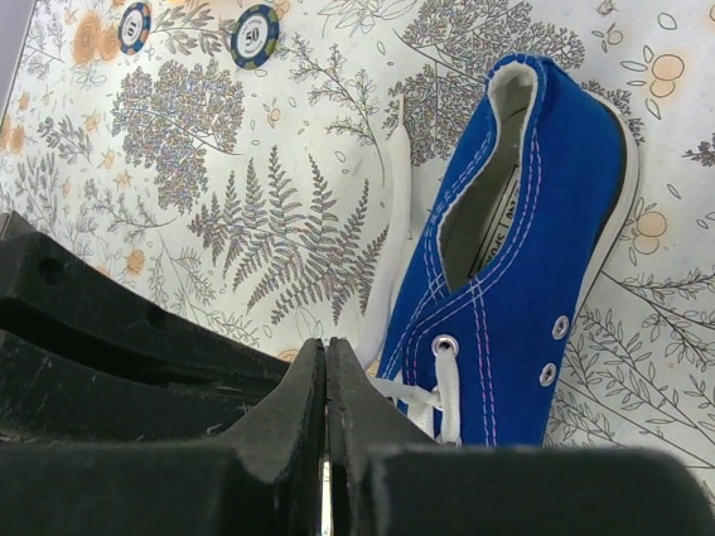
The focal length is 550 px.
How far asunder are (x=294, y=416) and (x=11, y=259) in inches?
3.35

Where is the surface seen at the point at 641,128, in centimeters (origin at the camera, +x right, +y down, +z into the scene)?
(11.0, -5.4, 21.8)

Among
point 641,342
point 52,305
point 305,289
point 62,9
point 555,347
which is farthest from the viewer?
point 62,9

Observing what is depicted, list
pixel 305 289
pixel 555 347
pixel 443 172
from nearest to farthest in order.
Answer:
pixel 555 347 → pixel 443 172 → pixel 305 289

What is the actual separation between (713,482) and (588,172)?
120mm

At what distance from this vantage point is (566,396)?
0.226 metres

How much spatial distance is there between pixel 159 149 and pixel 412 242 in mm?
223

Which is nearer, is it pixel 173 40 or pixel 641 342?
pixel 641 342

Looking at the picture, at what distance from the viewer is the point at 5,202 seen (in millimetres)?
535

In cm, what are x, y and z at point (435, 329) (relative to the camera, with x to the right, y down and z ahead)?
(2.7, 2.2, 19.1)

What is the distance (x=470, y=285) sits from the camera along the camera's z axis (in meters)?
0.186

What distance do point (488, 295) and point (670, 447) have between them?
0.093 meters

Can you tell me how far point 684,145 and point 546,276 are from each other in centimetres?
8.1

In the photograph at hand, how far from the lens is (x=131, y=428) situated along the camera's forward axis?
0.424 ft

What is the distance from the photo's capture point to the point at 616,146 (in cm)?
19.0

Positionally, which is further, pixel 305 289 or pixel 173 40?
pixel 173 40

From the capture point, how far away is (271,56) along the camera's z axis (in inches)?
13.16

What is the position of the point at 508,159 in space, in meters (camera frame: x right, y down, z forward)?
(0.051, -0.036, 0.187)

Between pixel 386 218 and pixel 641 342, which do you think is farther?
pixel 386 218

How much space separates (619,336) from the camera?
0.710 ft

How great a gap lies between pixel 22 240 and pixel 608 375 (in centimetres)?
20.7

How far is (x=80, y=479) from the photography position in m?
0.032

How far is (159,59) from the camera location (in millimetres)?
400
